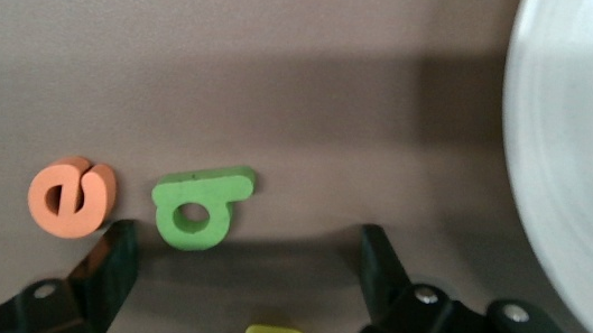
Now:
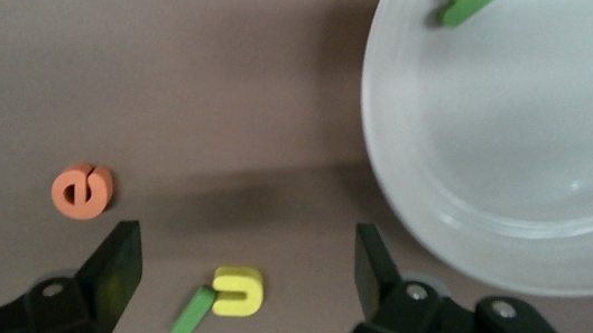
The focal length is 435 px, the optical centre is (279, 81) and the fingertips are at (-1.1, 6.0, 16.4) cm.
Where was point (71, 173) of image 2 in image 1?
[60, 168]
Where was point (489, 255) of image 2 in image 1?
out of view
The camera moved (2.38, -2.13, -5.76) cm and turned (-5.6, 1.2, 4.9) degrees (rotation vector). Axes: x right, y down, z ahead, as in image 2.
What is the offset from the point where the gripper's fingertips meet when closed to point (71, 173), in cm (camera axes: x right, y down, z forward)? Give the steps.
Same point in image 1: (60, 168)
Lens distortion: small
With the camera's turn undone = (60, 168) rotated by (5.6, -1.2, -4.9) degrees = (59, 144)
Shift in y = 144 - 173 = -29 px
Pixels from centre = 144 - 81 = 63 px
Depth = (focal length * move down - pixels from centre * move ahead) / shift = (435 * (-2.13) - 63 * (-5.76)) / (-29) = (-926.55 - (-362.88)) / (-29) = -563.67 / (-29) = 19.4 cm
Right of the camera = (x - centre x) * depth / focal length = (71 - 279) * 19.4 / 435 = -9.3 cm
Down from the camera = (y - centre y) * depth / focal length = (173 - 81) * 19.4 / 435 = 4.1 cm
Offset = (right, down, depth) - fingertips = (-9.3, 4.1, 19.4) - (-1.1, 6.0, 16.4) = (-8.2, -1.9, 3.0) cm
Between the fingers? no
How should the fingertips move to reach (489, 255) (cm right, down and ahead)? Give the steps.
Same point in image 1: out of view, so can't triangulate
Depth by eye: about 19.6 cm
Right of the camera = (x - centre x) * depth / focal length = (489 - 279) * 19.6 / 435 = 9.5 cm
Down from the camera = (y - centre y) * depth / focal length = (255 - 81) * 19.6 / 435 = 7.8 cm
Offset = (right, down, depth) - fingertips = (9.5, 7.8, 19.6) - (-1.1, 6.0, 16.4) = (10.6, 1.8, 3.2) cm
Between the fingers? no
